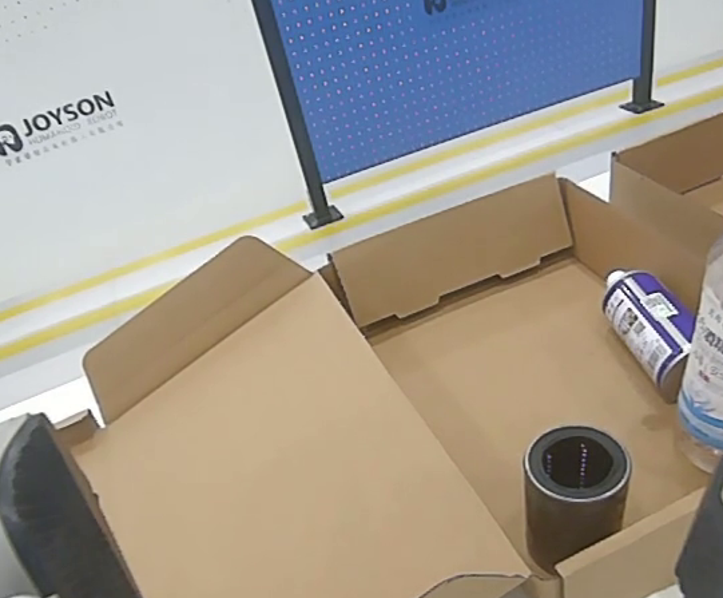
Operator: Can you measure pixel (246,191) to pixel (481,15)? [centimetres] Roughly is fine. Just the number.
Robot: 107
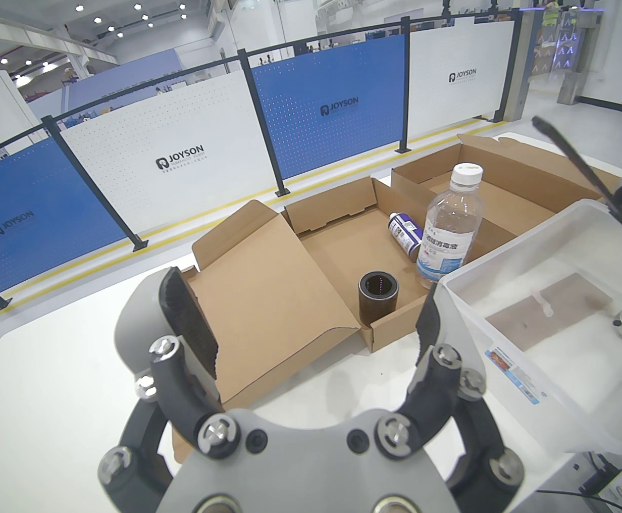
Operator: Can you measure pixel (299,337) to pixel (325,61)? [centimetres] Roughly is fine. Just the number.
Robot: 248
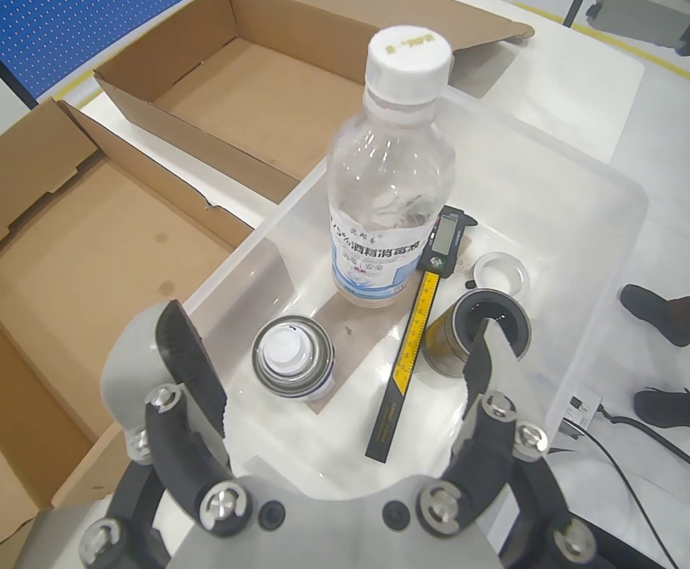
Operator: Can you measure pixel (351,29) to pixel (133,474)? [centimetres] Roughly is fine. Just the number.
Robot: 43
